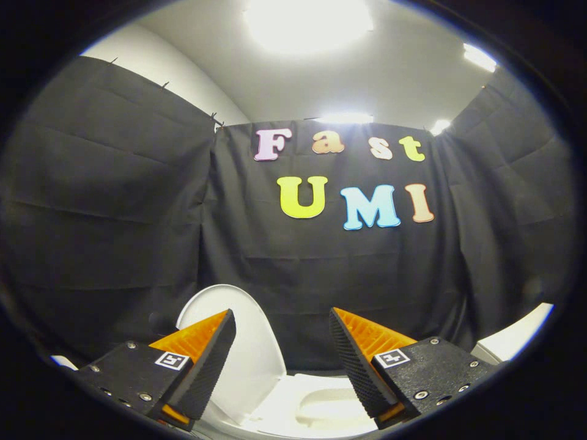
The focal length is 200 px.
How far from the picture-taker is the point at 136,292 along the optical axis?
646mm

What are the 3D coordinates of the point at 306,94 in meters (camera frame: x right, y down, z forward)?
(0.220, -2.308, 2.598)

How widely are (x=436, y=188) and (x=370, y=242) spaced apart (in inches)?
30.28

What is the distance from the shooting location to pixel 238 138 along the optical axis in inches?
58.40

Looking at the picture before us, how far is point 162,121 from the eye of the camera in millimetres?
921

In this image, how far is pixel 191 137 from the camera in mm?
1184

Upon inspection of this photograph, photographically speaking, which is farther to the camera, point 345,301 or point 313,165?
point 313,165

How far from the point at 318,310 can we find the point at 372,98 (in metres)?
3.329

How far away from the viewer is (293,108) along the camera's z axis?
297.5 centimetres

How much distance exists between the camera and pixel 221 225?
3.944ft

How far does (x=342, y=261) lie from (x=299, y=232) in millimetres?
324

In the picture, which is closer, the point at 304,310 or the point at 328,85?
the point at 304,310

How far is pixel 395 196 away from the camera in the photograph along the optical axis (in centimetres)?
126.1

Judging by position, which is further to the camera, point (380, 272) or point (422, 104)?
point (422, 104)

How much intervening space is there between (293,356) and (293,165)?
1476mm

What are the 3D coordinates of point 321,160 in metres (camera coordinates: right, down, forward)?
(0.209, -0.511, 1.425)

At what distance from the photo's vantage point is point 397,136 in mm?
1466

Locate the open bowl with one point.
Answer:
(317,406)
